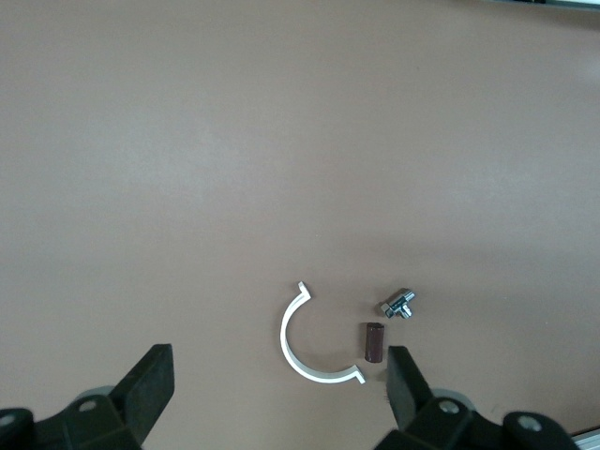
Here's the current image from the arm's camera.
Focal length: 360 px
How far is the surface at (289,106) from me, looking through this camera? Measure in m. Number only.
0.593
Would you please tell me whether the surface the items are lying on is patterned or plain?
The surface is plain and smooth, with a soft sheen and no obvious pattern.
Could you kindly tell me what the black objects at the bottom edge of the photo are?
They are the fingers of the gripper.
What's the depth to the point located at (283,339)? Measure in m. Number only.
0.606
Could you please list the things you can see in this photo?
I can see a curved white piece, a small shiny metal fitting, a dark brown cylindrical piece and two black gripper fingers on a plain beige surface.
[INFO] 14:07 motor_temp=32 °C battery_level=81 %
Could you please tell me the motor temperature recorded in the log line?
The recorded motor temperature is 32 °C.
